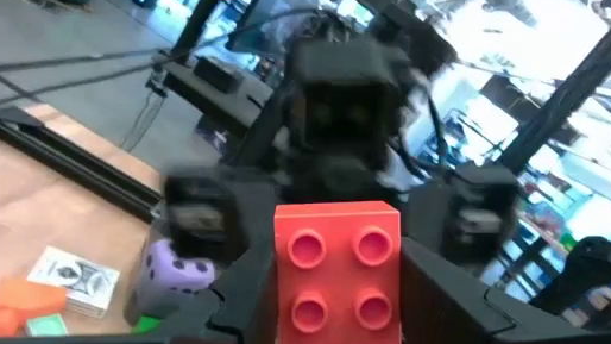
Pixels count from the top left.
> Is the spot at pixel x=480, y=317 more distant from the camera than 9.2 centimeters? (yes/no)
No.
